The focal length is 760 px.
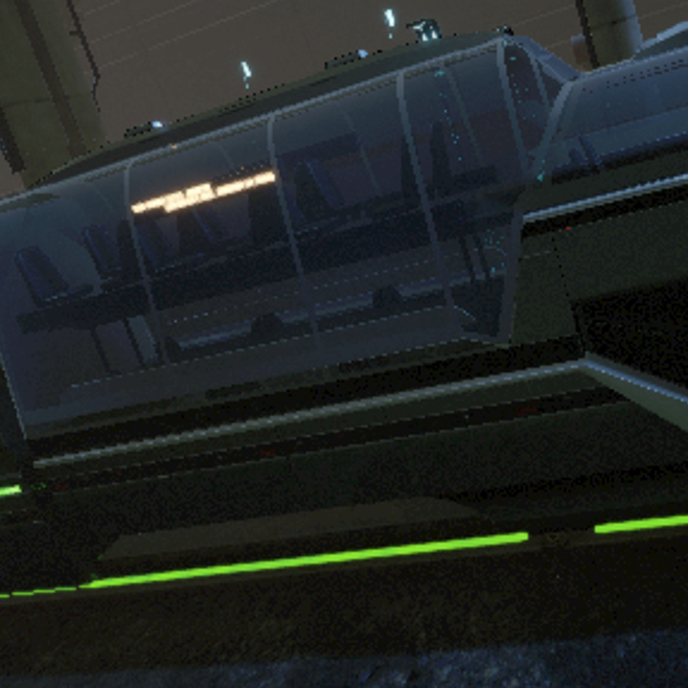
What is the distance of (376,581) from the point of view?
10268mm

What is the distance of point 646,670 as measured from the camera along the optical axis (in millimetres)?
7321

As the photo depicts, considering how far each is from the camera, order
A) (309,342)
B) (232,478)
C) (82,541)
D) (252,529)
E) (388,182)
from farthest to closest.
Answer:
1. (388,182)
2. (252,529)
3. (82,541)
4. (232,478)
5. (309,342)

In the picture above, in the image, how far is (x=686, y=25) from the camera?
259 inches

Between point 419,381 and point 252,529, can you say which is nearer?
point 419,381

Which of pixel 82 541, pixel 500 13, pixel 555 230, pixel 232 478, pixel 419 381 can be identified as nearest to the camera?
pixel 555 230

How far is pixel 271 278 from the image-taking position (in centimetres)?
905

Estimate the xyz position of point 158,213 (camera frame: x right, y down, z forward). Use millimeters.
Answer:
(-1934, -1431, 8305)

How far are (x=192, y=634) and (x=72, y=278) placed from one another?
511cm

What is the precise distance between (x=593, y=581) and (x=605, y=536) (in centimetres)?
57

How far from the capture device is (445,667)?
8374 millimetres

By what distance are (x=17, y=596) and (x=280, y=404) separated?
23.6 ft

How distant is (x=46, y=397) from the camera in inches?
421

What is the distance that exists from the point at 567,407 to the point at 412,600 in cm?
364

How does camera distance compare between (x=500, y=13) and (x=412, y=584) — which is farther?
(x=500, y=13)

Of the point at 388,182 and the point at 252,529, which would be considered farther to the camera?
the point at 388,182

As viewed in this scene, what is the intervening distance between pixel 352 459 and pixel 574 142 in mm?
17969

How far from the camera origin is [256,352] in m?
8.54

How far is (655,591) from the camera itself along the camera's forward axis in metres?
8.19

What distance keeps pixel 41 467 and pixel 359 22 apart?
1894 centimetres

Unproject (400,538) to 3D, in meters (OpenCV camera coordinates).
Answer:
(0.79, 2.46, 10.29)

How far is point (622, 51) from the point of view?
9.97 meters

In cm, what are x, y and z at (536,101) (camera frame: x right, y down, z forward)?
(607, -764, 2273)
